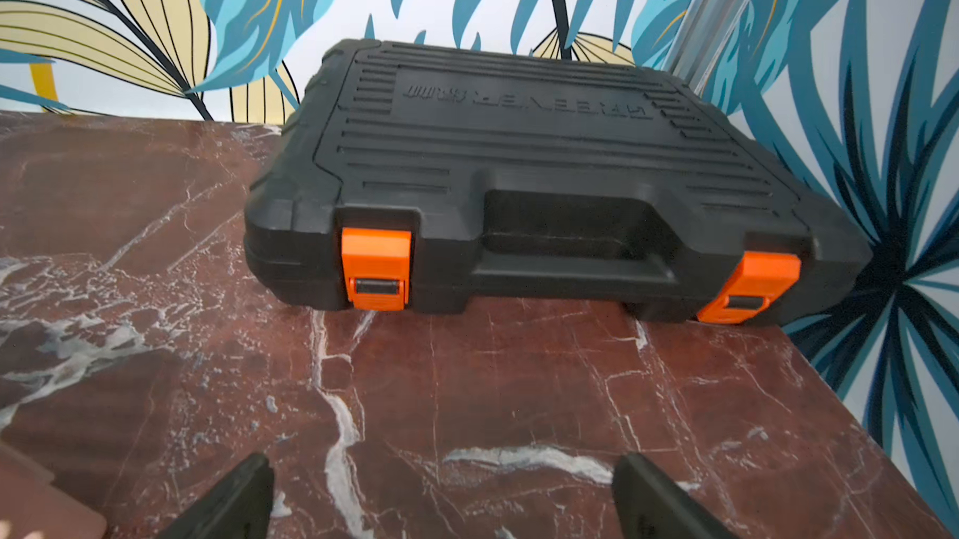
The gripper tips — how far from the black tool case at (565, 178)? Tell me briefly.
0.178 m away.
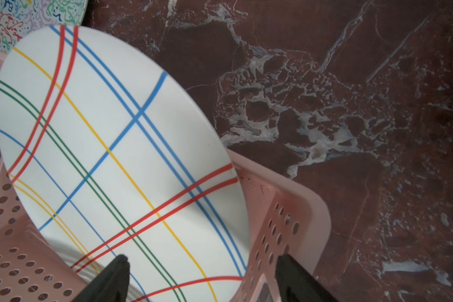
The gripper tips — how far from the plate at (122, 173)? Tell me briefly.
0.092 m away.
